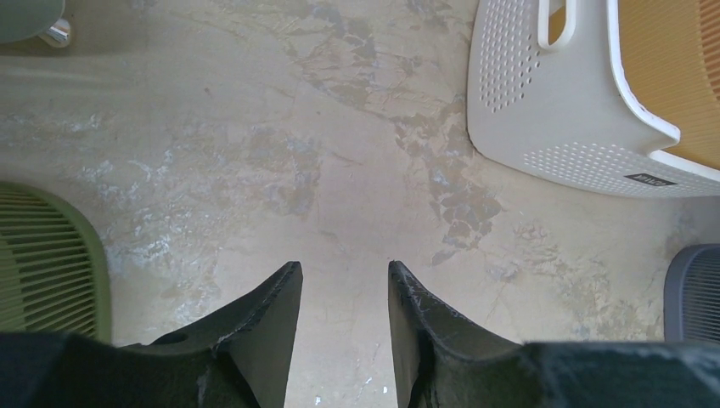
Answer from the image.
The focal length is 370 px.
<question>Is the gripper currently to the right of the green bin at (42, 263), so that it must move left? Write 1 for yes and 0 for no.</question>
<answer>1</answer>
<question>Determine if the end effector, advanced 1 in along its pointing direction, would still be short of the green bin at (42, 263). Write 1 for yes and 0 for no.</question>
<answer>1</answer>
